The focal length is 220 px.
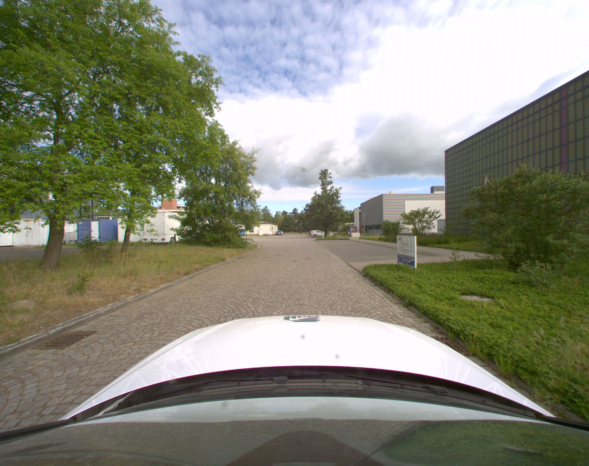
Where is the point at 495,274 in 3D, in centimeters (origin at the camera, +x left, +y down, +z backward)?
(-521, 111, -585)

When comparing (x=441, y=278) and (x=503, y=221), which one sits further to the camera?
(x=503, y=221)

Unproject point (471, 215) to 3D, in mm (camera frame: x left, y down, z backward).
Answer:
(-6131, -561, -7826)

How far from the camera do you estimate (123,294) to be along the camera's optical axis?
16.7ft

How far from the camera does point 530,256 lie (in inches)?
253

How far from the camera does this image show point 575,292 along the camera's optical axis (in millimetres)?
4358

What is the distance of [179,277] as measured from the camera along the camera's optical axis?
7.21 metres

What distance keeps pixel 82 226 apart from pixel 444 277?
107 feet

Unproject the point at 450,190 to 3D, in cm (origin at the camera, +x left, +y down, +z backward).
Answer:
(-1719, -464, -2489)

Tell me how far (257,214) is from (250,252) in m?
2.94

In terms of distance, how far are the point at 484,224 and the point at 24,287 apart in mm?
11653

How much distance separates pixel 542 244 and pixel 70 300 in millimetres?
11310

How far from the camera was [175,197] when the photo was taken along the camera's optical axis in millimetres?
9585

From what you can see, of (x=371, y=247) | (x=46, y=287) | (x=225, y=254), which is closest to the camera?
(x=46, y=287)

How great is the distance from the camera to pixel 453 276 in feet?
20.1

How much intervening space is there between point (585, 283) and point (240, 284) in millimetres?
8304

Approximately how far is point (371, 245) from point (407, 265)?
44.2ft

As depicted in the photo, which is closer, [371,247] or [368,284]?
[368,284]

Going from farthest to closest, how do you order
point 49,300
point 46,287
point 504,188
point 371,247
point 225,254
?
point 371,247, point 225,254, point 504,188, point 46,287, point 49,300

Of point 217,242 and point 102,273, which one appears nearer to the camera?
point 102,273

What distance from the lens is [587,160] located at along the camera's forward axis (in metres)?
13.0

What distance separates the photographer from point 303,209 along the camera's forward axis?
147 ft

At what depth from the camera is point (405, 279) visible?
6169 millimetres
